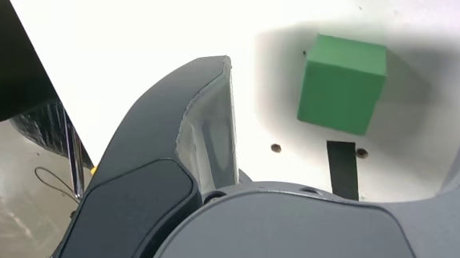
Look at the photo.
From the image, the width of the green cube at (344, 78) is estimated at 3.9 centimeters.
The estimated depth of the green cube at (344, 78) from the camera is 16.1 centimeters.
